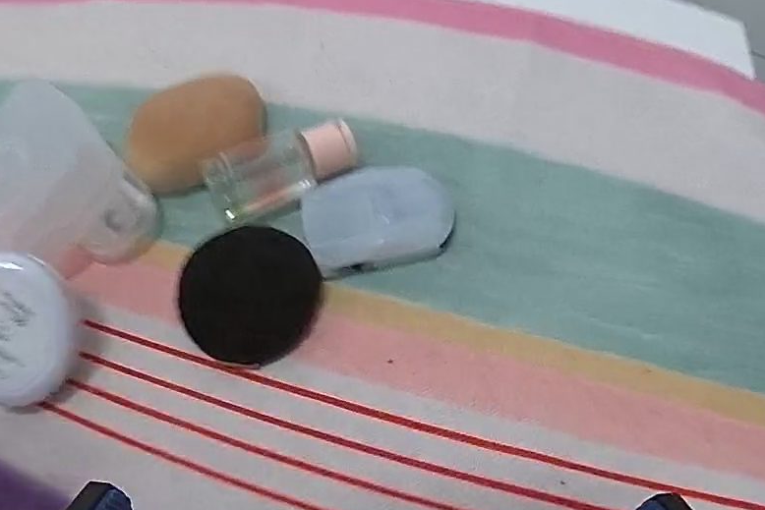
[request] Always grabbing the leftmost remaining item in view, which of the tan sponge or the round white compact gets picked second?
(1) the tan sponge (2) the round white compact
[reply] (1)
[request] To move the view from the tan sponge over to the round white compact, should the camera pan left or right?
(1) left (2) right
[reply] (1)
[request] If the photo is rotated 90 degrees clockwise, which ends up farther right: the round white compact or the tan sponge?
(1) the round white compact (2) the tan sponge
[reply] (2)
